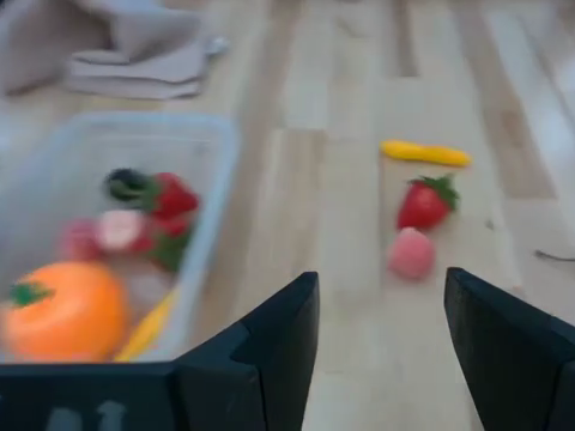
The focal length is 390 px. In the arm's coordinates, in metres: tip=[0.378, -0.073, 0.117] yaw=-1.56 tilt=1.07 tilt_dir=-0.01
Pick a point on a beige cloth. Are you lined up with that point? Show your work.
Beige cloth: pixel (126, 48)
Where the gripper would land, going straight down: (356, 409)
Gap right in the image ≈ -0.207 m
Gap up in the image ≈ 0.289 m
Image right, in the arm's axes = (cos(yaw), sin(yaw)) = (cos(-1.56), sin(-1.56)) = (0.011, -1.000)
Image up, in the arm's axes = (-sin(yaw), cos(yaw)) = (1.000, 0.011)
Move = gap right · image right + gap up · image up = -0.207 · (0.011, -1.000) + 0.289 · (1.000, 0.011) = (0.287, 0.210) m
Target = tip + move = (0.378, -0.073) + (0.287, 0.210) = (0.665, 0.137) m
Length of the move = √(0.287² + 0.210²) = 0.356 m
Lined up (within 0.02 m)? 0.356 ≥ 0.02, so no
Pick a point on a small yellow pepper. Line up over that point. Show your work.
Small yellow pepper: pixel (403, 150)
Where the gripper would land, going straight down: (356, 409)
Gap right in the image ≈ 0.039 m
Gap up in the image ≈ 0.185 m
Image right, in the arm's axes = (cos(yaw), sin(yaw)) = (cos(-1.56), sin(-1.56)) = (0.011, -1.000)
Image up, in the arm's axes = (-sin(yaw), cos(yaw)) = (1.000, 0.011)
Move = gap right · image right + gap up · image up = 0.039 · (0.011, -1.000) + 0.185 · (1.000, 0.011) = (0.185, -0.037) m
Target = tip + move = (0.378, -0.073) + (0.185, -0.037) = (0.563, -0.110) m
Length of the move = √(0.185² + (-0.037)²) = 0.189 m
Lined up already (within 0.02 m)? 0.189 ≥ 0.02, so no
